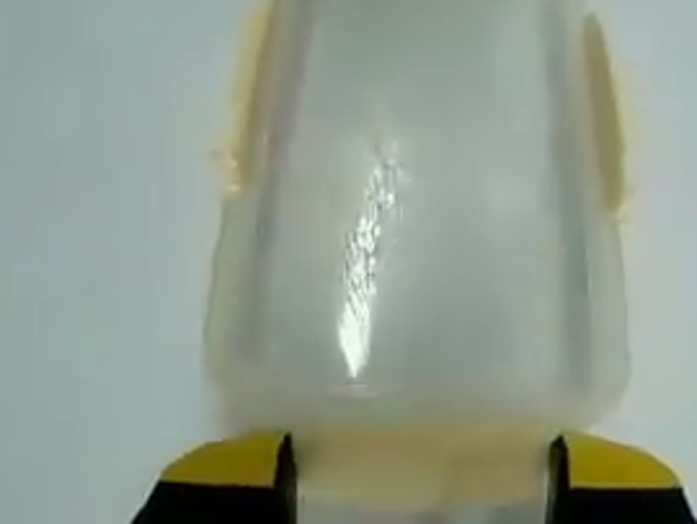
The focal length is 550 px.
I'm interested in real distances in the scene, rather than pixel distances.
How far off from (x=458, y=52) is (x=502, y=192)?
0.050 metres

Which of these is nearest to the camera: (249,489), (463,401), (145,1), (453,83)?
(249,489)

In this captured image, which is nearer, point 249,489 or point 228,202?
point 249,489

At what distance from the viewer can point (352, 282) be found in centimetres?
14.4

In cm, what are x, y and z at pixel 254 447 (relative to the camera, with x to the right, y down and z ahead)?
(-2.0, 3.9, 10.7)

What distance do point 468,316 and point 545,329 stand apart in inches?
0.90

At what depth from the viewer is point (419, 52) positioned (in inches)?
6.43

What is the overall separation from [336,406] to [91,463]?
0.080 meters

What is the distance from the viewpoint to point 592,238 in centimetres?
15.1

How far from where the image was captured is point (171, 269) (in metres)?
0.161

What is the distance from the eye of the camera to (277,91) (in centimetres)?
15.8

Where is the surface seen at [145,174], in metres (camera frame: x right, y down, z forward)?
(-0.067, -0.027, 0.169)

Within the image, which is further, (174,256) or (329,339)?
(174,256)

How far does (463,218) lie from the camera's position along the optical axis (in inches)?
5.86

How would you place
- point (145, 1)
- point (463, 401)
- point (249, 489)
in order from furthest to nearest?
point (145, 1) > point (463, 401) > point (249, 489)

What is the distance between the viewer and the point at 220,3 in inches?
7.42

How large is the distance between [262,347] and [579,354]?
8.9 centimetres

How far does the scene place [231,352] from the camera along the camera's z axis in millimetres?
151

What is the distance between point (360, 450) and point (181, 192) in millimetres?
97

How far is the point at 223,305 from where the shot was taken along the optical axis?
0.509ft

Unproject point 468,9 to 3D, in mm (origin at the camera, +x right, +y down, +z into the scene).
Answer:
(40, -86, 168)

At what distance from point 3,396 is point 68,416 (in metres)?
0.026

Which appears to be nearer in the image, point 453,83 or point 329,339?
point 329,339
